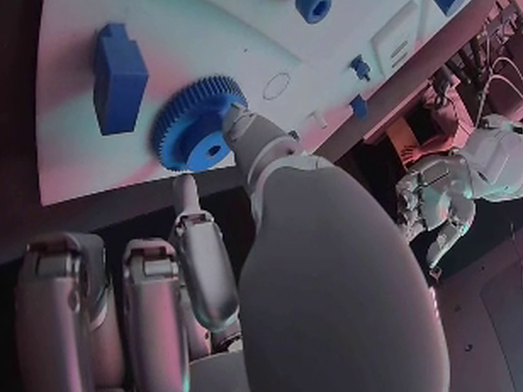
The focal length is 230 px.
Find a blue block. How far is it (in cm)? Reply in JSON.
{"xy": [119, 77], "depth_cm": 5.4}
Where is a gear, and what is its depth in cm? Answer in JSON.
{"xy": [197, 126], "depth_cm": 11.8}
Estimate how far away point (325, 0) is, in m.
0.071
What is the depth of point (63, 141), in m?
0.083
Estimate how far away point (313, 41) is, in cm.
11.6
